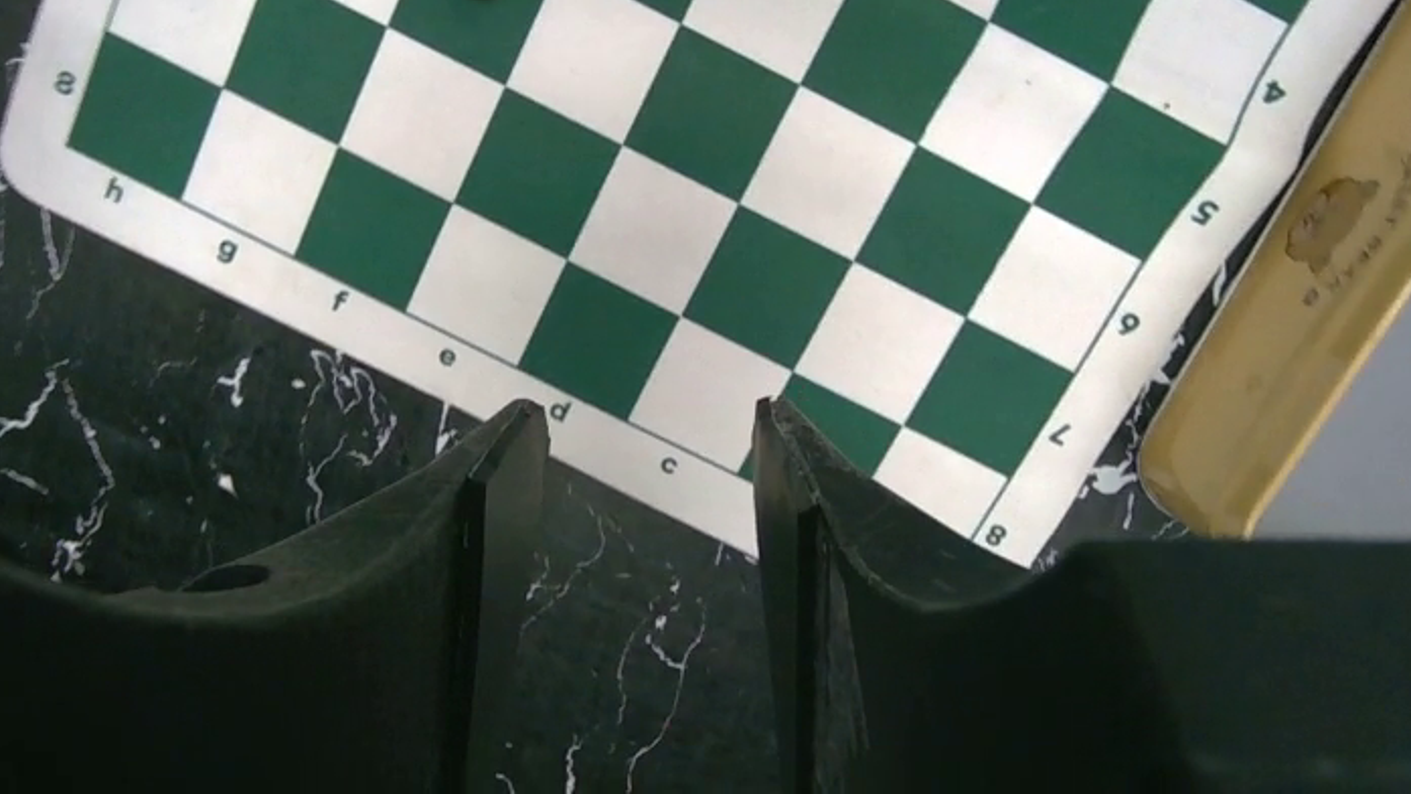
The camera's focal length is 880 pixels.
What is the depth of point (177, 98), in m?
0.253
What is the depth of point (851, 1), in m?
0.238
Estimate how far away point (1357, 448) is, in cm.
25.5
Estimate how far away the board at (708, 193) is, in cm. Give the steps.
Real size ≈ 36.5 cm
Edge pixels: (23, 193), (1278, 193)
Size in the image = 1278 − 23 = 1255 px
Distance from the camera = focal length × real size / size in the image = 880 × 36.5 / 1255 = 25.6 cm
